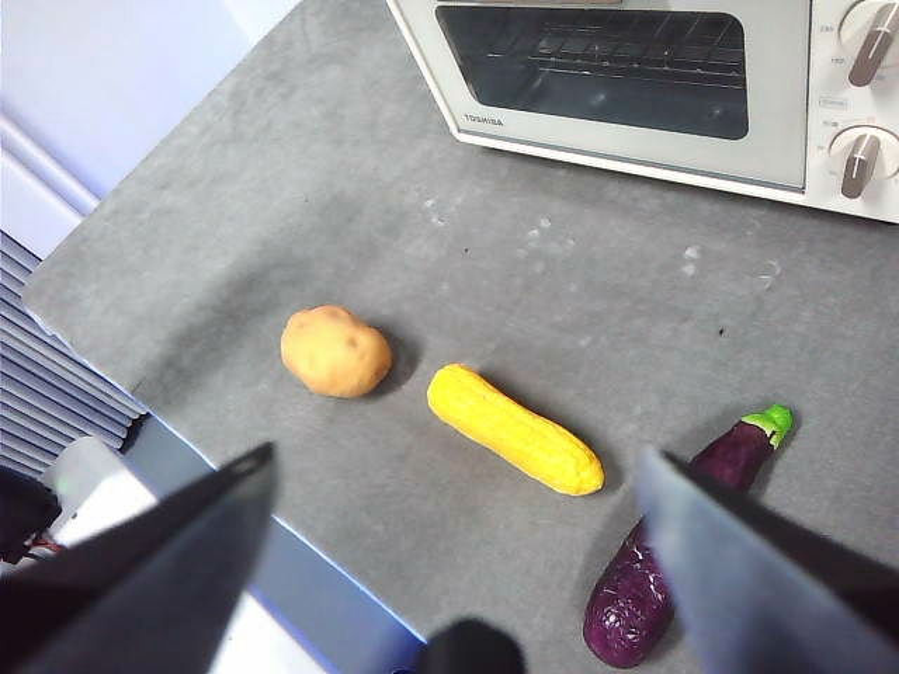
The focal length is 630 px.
1. Question for the scene: gripper goes 400 mm ahead in its facing direction — is the potato located at x=339, y=354 still beyond it? Yes or no?
No.
2. sideways offset the potato located at x=339, y=354 vs gripper
Roughly is fine.
85 mm left.
3. how far left-right is the dark purple vegetable located at x=628, y=610 relative to the hand
Roughly is fine.
80 mm right.
4. Question for the scene: gripper goes 100 mm ahead in its facing direction — is the bumpy yellow corn cob located at x=464, y=399 still beyond it? Yes or no?
Yes.
5. From the tips of the fingers, how far forward along the approach axis is the dark purple vegetable located at x=628, y=610? Roughly is fine.
Roughly 118 mm.
